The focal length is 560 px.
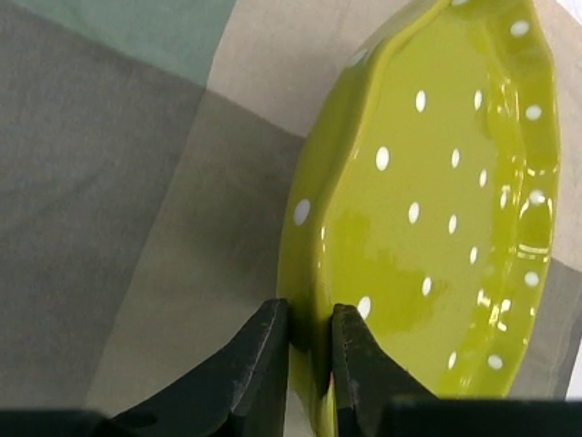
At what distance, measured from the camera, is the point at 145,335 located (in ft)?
0.857

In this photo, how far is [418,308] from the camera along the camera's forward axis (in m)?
0.212

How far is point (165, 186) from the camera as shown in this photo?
0.259m

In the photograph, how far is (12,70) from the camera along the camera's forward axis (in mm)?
231

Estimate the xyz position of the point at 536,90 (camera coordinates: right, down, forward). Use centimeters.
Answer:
(10.5, -5.5, 23.4)

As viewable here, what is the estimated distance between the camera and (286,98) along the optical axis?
28.2cm

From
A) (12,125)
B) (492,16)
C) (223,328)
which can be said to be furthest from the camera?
(223,328)

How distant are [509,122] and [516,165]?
2.2 centimetres

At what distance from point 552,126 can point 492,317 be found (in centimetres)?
9.1

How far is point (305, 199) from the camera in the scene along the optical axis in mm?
143

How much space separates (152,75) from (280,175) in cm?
7.5

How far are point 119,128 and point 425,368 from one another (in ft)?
0.543

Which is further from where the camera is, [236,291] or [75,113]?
[236,291]

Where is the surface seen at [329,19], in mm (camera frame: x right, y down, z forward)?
(20, -101, 288)

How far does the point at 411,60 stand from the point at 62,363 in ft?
0.626

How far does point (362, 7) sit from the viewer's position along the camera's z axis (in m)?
0.295

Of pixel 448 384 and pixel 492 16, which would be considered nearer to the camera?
pixel 492 16

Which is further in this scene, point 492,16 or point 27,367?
point 27,367

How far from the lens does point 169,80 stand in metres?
0.256

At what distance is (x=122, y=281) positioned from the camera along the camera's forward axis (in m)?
0.255

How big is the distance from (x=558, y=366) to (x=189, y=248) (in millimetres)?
291

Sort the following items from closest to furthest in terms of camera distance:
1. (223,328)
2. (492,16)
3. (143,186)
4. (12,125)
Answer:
1. (492,16)
2. (12,125)
3. (143,186)
4. (223,328)

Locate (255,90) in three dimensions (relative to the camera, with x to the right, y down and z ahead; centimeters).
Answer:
(-1.7, -6.1, 27.5)
